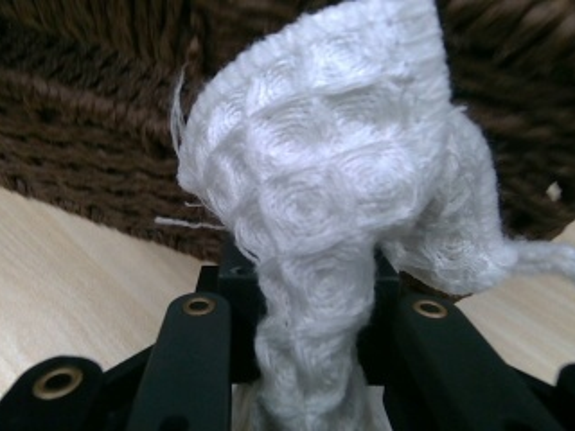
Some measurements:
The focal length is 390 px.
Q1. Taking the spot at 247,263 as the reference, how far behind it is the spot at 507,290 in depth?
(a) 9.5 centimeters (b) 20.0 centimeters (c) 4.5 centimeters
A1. (a) 9.5 centimeters

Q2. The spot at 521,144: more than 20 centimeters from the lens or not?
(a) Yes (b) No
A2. (b) No

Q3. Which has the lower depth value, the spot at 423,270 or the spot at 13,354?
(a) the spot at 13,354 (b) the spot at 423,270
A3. (b) the spot at 423,270

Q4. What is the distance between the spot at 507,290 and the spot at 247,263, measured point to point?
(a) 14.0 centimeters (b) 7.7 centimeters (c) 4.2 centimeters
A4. (a) 14.0 centimeters

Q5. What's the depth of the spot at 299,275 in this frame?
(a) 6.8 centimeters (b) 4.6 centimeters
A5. (a) 6.8 centimeters

